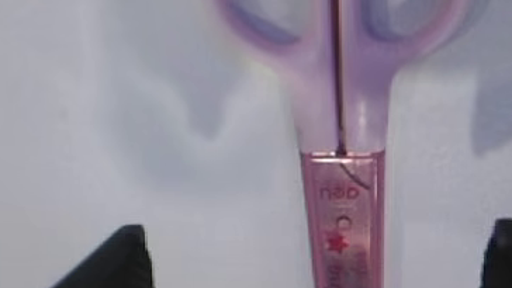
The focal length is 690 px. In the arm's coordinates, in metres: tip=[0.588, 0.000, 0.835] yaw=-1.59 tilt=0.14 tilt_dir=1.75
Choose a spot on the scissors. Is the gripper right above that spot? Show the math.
Scissors: at (336, 68)
Going straight down, the gripper lands at: (328, 152)
Gap right in the picture ≈ 0.001 m
Gap up in the picture ≈ 0.018 m
Picture right, in the arm's axes = (cos(yaw), sin(yaw)) = (cos(-1.59), sin(-1.59)) = (-0.019, -1.000)
Picture up, in the arm's axes = (-sin(yaw), cos(yaw)) = (1.000, -0.019)
Move = gap right · picture right + gap up · picture up = 0.001 · (-0.019, -1.000) + 0.018 · (1.000, -0.019) = (0.018, -0.001) m
Target = tip + move = (0.588, 0.000) + (0.018, -0.001) = (0.606, -0.001) m
Distance to move = √(0.018² + (-0.001)²) = 0.018 m
Lined up (within 0.02 m)? 0.018 < 0.02, so yes
